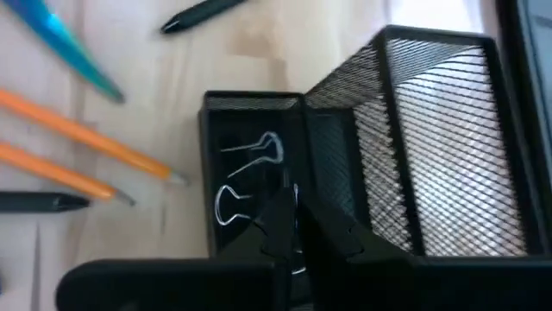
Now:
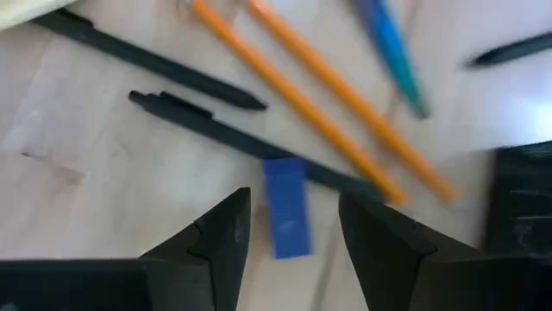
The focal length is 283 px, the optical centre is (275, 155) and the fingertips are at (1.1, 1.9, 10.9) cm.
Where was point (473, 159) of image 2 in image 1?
[185, 124]
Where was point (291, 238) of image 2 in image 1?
out of view
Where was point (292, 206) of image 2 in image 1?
out of view
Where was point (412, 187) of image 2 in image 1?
[123, 177]
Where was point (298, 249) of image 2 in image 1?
out of view
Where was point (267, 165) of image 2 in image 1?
out of view
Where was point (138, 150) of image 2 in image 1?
out of view
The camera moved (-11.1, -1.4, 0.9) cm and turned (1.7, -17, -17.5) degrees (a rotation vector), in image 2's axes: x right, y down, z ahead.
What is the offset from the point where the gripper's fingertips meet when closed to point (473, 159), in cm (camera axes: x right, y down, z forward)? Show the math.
Same point in image 1: (185, 124)
Lens distortion: small
With the camera's turn undone = (185, 124) rotated by (-1.7, 17, 17.5) degrees = (282, 122)
Shift in x = 282 - 473 = -191 px
Pixels from centre = 282 - 275 = 7 px
Depth = (focal length × move right - pixels from centre × move ahead) / shift = (283 × (-11.1) - 7 × 0.9) / (-191) = (-3141.3 - 6.3) / (-191) = -3147.6 / (-191) = 16.5 cm
Right of the camera ≈ 11.7 cm
Down from the camera ≈ 0.2 cm
Offset = (right, down, depth) - fingertips = (11.7, 0.2, 16.5) - (1.1, 1.9, 10.9) = (10.6, -1.7, 5.6) cm
Between the fingers? no
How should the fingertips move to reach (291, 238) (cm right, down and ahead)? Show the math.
Same point in image 1: out of view, so can't triangulate
Depth by eye ≈ 13.8 cm
Right of the camera = (x - centre x) × depth / focal length = (291 - 275) × 13.8 / 283 = 0.8 cm
Down from the camera = (y - centre y) × depth / focal length = (238 - 155) × 13.8 / 283 = 4.0 cm
Offset = (right, down, depth) - fingertips = (0.8, 4.0, 13.8) - (1.1, 1.9, 10.9) = (-0.3, 2.1, 2.9) cm
Between the fingers? no
